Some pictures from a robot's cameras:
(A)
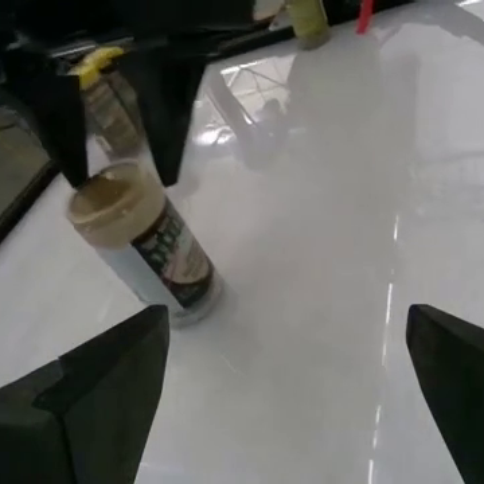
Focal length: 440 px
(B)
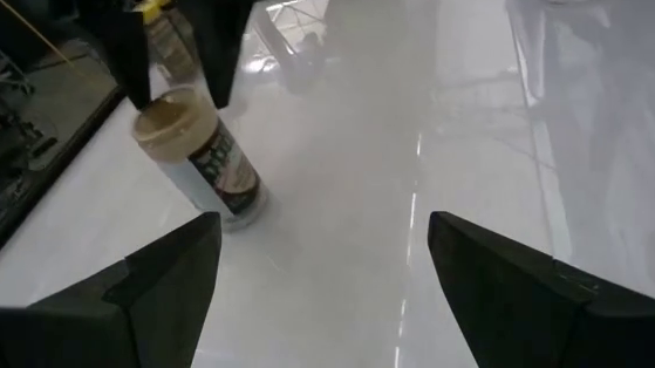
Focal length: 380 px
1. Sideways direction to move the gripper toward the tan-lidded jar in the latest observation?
left
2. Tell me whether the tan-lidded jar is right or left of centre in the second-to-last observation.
left
